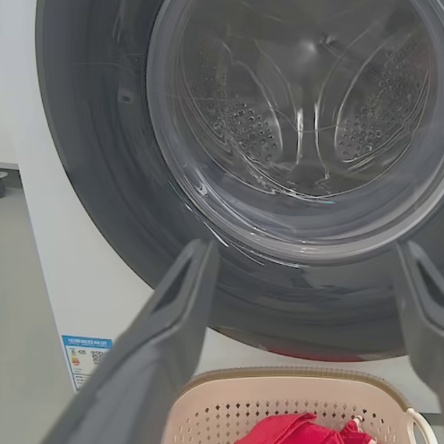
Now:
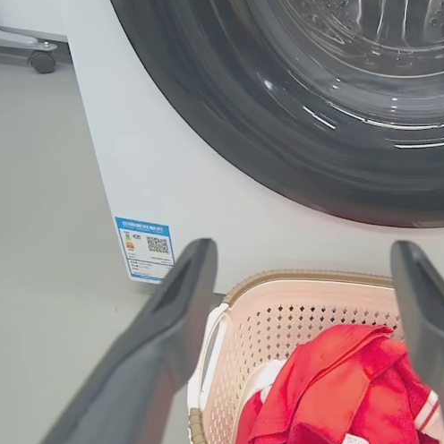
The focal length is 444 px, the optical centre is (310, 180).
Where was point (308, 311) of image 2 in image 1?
[243, 407]
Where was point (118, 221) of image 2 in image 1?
[64, 339]
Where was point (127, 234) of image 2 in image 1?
[73, 350]
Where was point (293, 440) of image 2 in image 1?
out of view
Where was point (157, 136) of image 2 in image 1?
[102, 258]
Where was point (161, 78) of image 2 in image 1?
[105, 212]
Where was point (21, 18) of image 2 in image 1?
out of view
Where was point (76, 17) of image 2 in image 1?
[34, 166]
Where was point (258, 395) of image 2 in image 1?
out of view
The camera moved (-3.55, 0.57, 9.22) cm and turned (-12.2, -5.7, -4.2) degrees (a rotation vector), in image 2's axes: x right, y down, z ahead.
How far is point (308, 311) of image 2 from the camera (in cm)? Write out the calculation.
Match in image 1: (243, 407)
Lens distortion: small
With the camera's turn undone = (243, 407) rotated by (12.2, 5.7, 4.2) degrees = (280, 293)
Parallax in x = 280 - 308 = -28 px
Pixels from centre = 280 - 310 = -30 px
Depth = (focal length * move right - pixels from centre * move ahead) / parallax = (444 * (-3.55) - (-30) * 9.22) / (-28) = (-1576.2 - (-276.6)) / (-28) = -1299.6 / (-28) = 46.4 cm
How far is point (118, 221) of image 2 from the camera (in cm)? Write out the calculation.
Match in image 1: (64, 339)
Lens distortion: small
With the camera's turn undone = (64, 339) rotated by (12.2, 5.7, 4.2) degrees = (122, 219)
Parallax in x = 122 - 118 = 4 px, too small to triangulate
Depth ≈ 50.4 cm
